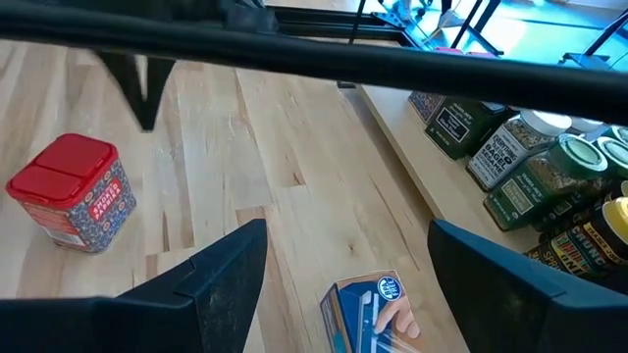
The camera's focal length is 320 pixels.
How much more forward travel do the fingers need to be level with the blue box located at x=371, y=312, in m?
Projected onto the approach axis, the distance from the fingertips to the blue box located at x=371, y=312 comes to 0.096 meters.

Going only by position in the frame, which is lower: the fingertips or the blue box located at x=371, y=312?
The blue box located at x=371, y=312 is lower in the frame.

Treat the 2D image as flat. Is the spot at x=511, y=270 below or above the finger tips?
The spot at x=511, y=270 appears below the finger tips in the 2D image.

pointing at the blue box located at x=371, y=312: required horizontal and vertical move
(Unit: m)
To line the gripper up with the blue box located at x=371, y=312, it should move 0.029 meters to the right and 0.126 meters down.

